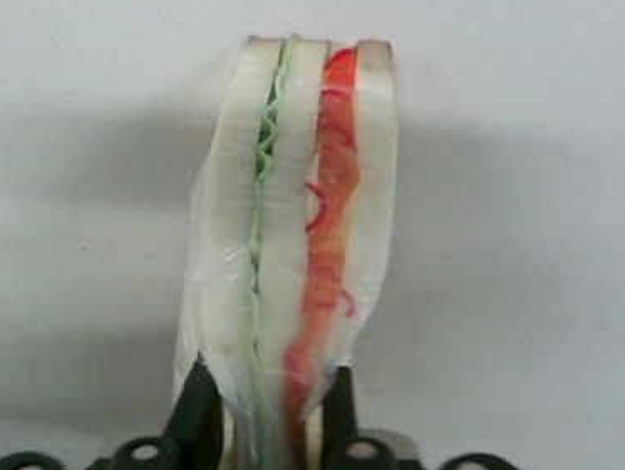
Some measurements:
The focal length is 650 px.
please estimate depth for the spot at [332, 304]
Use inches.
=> 5.8
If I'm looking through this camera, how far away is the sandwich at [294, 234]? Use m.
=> 0.150
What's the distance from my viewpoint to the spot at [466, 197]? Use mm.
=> 225
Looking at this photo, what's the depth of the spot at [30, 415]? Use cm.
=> 22.6
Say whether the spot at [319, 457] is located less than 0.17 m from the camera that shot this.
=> Yes
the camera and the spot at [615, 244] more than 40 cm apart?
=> No
